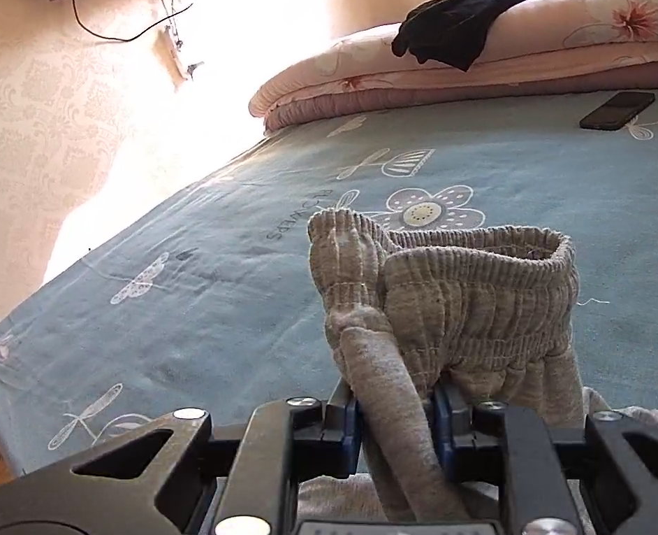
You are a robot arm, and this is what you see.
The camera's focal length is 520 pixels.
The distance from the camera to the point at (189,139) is 1798 millimetres.
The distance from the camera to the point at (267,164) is 1099 millimetres.
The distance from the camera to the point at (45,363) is 694 millimetres.
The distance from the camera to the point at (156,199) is 1731 millimetres.
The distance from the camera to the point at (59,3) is 1378 millimetres.
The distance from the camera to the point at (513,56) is 914 millimetres.
